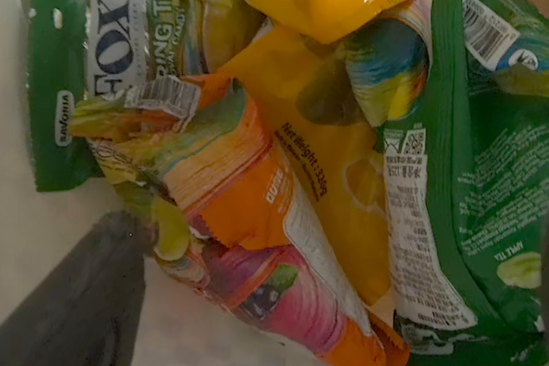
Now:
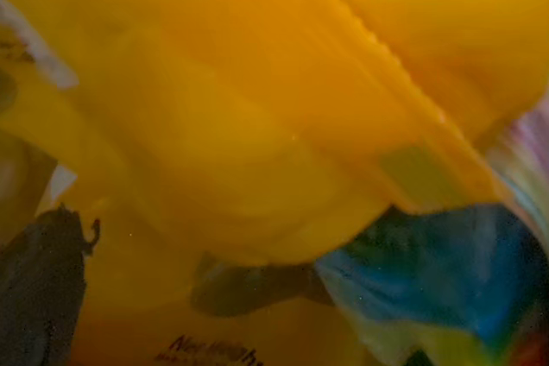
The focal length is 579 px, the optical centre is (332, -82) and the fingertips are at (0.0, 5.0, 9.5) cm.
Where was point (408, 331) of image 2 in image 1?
[381, 84]
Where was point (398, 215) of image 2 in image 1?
[383, 16]
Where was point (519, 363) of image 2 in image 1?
[417, 79]
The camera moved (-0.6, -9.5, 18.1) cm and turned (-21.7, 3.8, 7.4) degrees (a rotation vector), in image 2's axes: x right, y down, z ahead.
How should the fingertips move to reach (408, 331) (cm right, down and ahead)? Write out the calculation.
In image 1: (381, 84)
Lens distortion: small
Without the rotation = (381, 84) rotated by (21.7, -3.8, -7.4) degrees = (347, -144)
Parallax in y = -144 − 331 = -475 px
Pixels from centre = -144 − (-82) = -62 px
Depth = (focal length × move down − pixels from centre × move ahead) ÷ parallax = (579 × (-9.5) − (-62) × 18.1) ÷ (-475) = (-5500.5 − (-1122.2)) ÷ (-475) = -4378.3 ÷ (-475) = 9.2 cm
Right of the camera ≈ 1.2 cm
Down from the camera ≈ 6.2 cm
Offset = (right, down, depth) − fingertips = (1.2, 6.2, 9.2) − (0.0, 5.0, 9.5) = (1.2, 1.2, -0.3) cm
Between the fingers? yes
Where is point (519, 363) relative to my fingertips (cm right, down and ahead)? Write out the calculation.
In image 1: (417, 79)
Lens distortion: small
Without the rotation = (417, 79) rotated by (21.7, -3.8, -7.4) degrees = (381, -154)
Parallax in y = -154 − 363 = -517 px
Pixels from centre = -154 − (-82) = -72 px
Depth = (focal length × move down − pixels from centre × move ahead) ÷ parallax = (579 × (-9.5) − (-72) × 18.1) ÷ (-517) = (-5500.5 − (-1303.2)) ÷ (-517) = -4197.3 ÷ (-517) = 8.1 cm
Right of the camera ≈ 2.6 cm
Down from the camera ≈ 5.9 cm
Offset = (right, down, depth) − fingertips = (2.6, 5.9, 8.1) − (0.0, 5.0, 9.5) = (2.6, 0.9, -1.4) cm
Between the fingers? maybe
